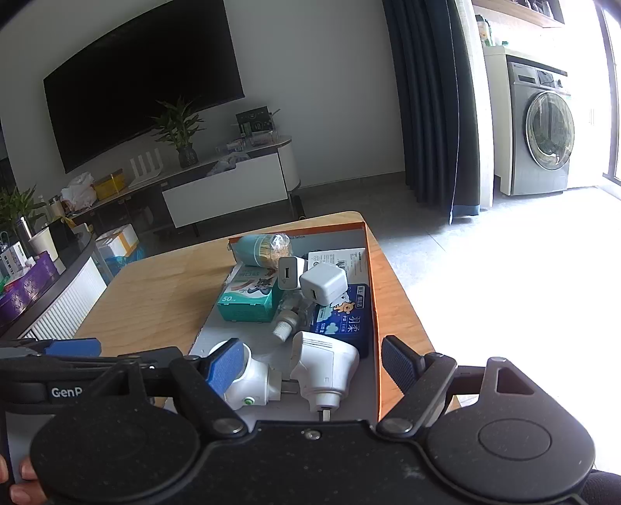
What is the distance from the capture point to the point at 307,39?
1207 mm

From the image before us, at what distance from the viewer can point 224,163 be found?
123.8 centimetres

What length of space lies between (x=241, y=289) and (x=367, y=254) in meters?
0.170

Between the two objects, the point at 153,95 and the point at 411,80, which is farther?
the point at 153,95

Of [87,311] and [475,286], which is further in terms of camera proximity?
[475,286]

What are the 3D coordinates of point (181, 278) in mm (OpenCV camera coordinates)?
(-237, 10, 486)

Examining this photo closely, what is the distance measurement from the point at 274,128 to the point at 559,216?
5.399 feet

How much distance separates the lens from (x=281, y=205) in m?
1.685

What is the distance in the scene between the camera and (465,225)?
118.7 cm

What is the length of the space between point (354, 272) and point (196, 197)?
112.9 centimetres

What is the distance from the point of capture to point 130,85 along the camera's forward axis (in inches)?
45.40

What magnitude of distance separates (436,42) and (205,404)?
4.358 feet

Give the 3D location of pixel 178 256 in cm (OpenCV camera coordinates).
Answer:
(-28.4, -3.4, 56.5)

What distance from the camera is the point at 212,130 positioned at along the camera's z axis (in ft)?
4.759

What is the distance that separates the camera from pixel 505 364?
3.04 inches

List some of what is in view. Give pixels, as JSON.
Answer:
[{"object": "orange-rimmed cardboard tray", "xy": [370, 280]}, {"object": "dark blue pack", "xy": [342, 320]}]

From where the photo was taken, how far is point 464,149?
1035 mm

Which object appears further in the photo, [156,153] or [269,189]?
[156,153]
